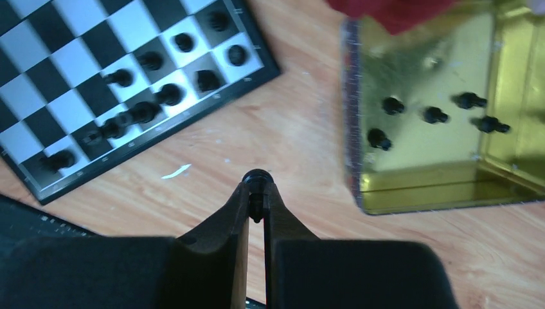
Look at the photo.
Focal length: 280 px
Compare the depth of the spot at pixel (92,233) and the spot at pixel (527,13); which is closer to the camera?
the spot at pixel (527,13)
Estimate the distance between the camera and the spot at pixel (393,45).
It's about 0.244 metres away.
Camera distance of the spot at pixel (20,212)?
Close to 0.302 metres.
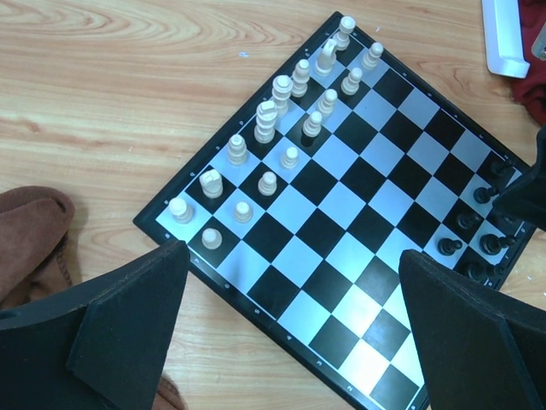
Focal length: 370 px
Compare the depth of the spot at pixel (56,72) and the spot at pixel (98,314); which is closer to the camera?
the spot at pixel (98,314)
Estimate the distance between the camera and the spot at pixel (289,393).
It's about 0.299 metres away.
Camera distance of the spot at pixel (51,175)?
Close to 0.322 metres.
